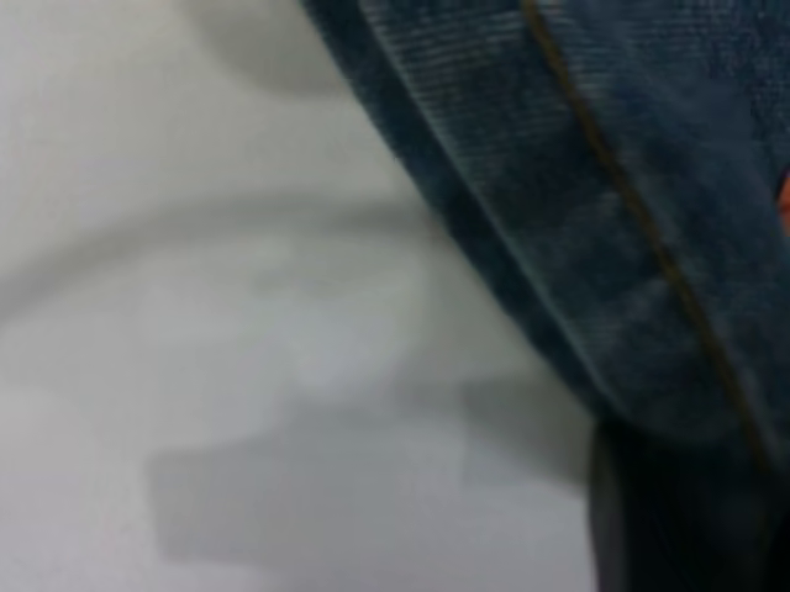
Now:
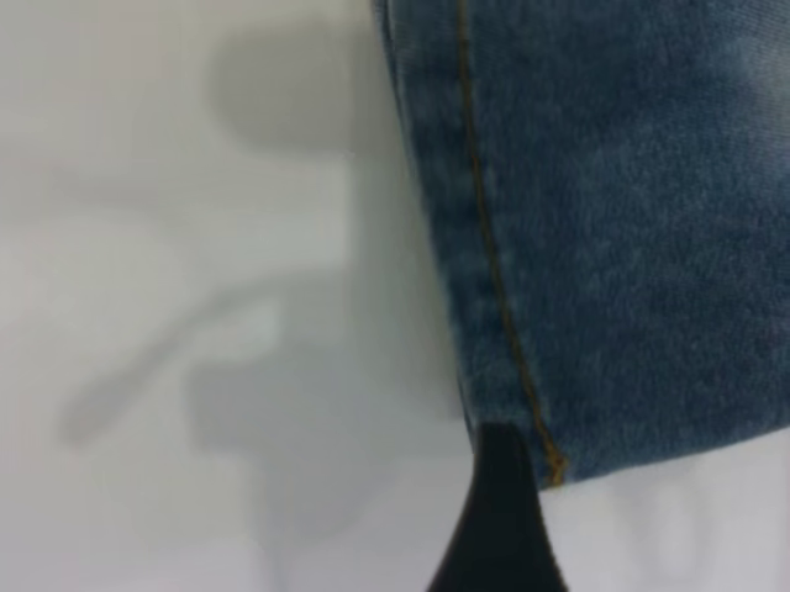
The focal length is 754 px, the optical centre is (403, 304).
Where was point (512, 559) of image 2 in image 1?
on the gripper
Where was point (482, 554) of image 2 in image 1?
on the gripper
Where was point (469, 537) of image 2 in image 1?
on the gripper
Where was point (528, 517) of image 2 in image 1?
on the gripper
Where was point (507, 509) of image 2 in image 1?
on the gripper
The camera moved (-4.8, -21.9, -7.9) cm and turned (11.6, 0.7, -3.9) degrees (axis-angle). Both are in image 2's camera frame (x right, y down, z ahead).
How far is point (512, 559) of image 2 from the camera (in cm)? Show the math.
Same point in image 1: it moves with the camera, so can't triangulate
Estimated depth ~ 8.7 cm
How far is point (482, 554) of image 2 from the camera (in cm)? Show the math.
Same point in image 1: it moves with the camera, so can't triangulate
Estimated depth ~ 8.8 cm
